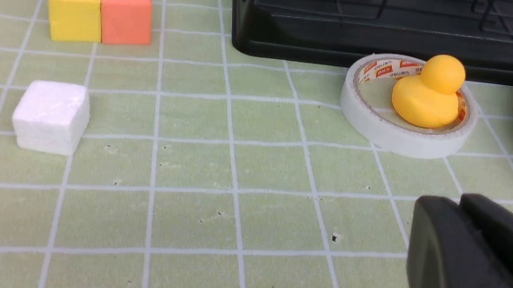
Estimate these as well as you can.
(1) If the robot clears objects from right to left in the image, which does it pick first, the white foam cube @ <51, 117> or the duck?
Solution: The duck
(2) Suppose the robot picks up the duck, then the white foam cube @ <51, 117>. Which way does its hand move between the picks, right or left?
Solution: Left
